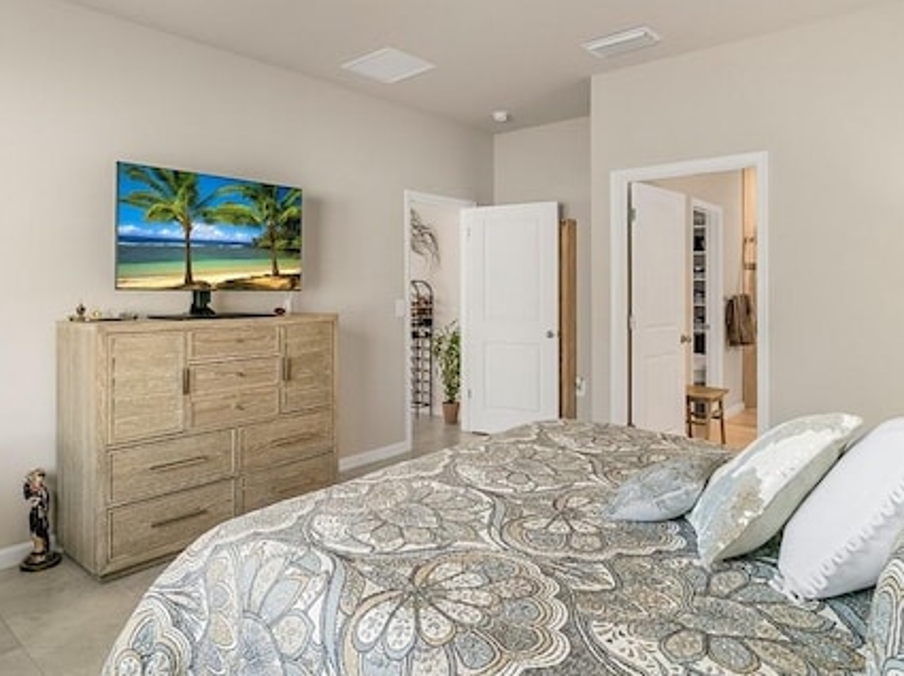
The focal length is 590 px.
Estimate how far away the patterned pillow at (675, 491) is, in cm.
153.9
